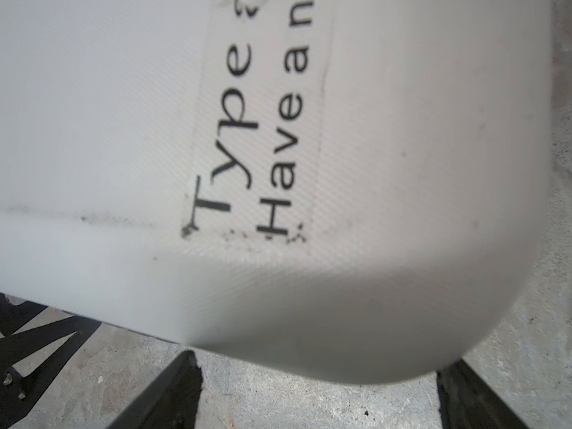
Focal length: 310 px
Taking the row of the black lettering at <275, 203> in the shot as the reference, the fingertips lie below it.
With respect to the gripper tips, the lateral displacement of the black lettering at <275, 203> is 0.6 centimeters to the left.
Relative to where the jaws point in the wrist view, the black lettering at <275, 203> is 5.5 centimeters up.
